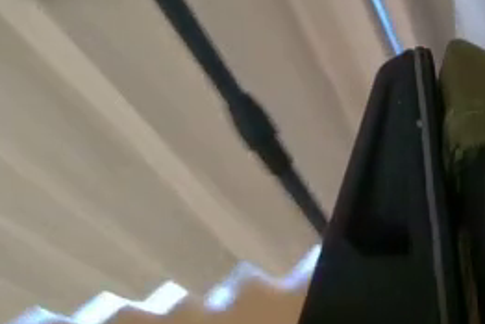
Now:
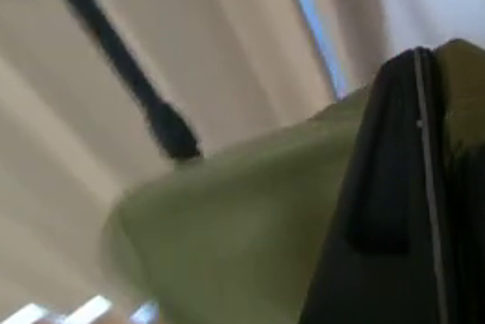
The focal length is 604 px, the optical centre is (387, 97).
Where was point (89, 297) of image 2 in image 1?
[162, 282]
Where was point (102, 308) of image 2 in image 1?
[179, 295]
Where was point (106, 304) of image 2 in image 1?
[183, 291]
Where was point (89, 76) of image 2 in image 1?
[165, 72]
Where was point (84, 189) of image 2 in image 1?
[161, 182]
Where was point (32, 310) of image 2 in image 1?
[115, 298]
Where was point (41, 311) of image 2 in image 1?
[123, 300]
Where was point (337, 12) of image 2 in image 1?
out of view
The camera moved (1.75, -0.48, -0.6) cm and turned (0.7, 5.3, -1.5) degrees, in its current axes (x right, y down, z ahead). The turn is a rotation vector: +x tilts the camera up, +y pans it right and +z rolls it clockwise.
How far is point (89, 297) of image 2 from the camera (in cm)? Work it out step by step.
In image 1: (162, 282)
Lens distortion: small
Corrected for the turn = (162, 282) rotated by (-0.7, -5.3, 1.5) degrees = (90, 291)
Disparity in y = 291 − 297 = -6 px, too small to triangulate
Depth by eye ≈ 127.8 cm
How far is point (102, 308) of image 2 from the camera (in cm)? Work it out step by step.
In image 1: (179, 295)
Lens distortion: small
Corrected for the turn = (179, 295) rotated by (-0.7, -5.3, 1.5) degrees = (108, 304)
Disparity in x = 108 − 102 = 6 px, too small to triangulate
Depth by eye ≈ 132.5 cm
